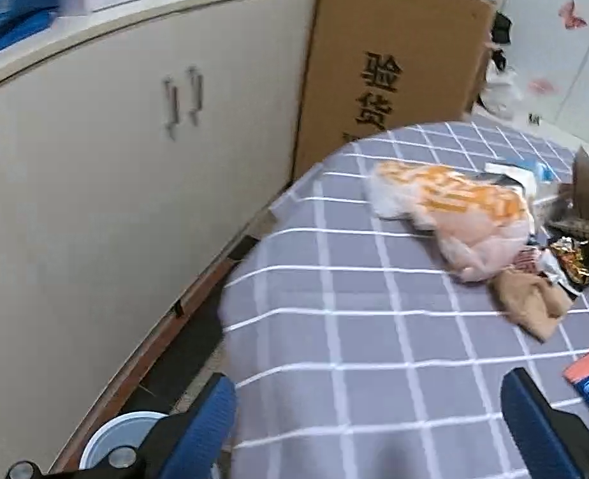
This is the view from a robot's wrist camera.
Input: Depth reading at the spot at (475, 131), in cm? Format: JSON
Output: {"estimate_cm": 41.0}
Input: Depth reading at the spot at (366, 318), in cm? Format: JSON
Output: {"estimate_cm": 20.9}
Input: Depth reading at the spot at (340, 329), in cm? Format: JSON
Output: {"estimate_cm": 20.3}
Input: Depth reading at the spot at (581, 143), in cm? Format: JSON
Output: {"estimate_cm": 129.3}
